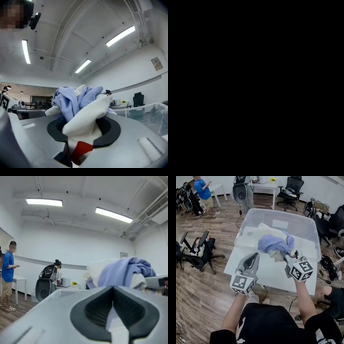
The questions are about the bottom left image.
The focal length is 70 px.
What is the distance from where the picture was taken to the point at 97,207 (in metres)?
1.588

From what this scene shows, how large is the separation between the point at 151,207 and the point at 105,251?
2360mm

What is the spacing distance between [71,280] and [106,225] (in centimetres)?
257.1

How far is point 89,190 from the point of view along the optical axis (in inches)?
63.57

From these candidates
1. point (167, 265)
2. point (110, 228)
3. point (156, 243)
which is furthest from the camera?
point (110, 228)

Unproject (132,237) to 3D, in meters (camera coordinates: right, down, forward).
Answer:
(2.364, -1.094, 2.986)

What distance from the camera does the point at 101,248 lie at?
2.975 metres

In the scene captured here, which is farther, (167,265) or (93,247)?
(93,247)

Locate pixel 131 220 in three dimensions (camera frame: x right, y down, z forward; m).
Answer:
(1.354, -1.184, 1.641)

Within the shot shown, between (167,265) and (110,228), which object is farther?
(110,228)

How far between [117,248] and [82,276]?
1.944 m

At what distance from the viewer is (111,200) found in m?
1.718

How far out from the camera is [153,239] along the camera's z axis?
1856 mm

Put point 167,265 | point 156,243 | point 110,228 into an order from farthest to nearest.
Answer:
1. point 110,228
2. point 156,243
3. point 167,265

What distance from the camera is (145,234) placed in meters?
2.222

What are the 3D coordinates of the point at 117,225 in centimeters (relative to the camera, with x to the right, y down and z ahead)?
(138.7, -148.8, 269.2)

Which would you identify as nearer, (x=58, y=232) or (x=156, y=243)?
(x=156, y=243)

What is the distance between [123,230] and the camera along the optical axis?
2444mm

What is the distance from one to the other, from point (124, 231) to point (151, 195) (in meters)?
1.602

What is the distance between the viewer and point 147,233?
210.9 cm

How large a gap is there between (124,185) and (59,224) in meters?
2.805

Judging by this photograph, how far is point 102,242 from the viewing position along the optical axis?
3018 millimetres

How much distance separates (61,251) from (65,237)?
23.16 inches
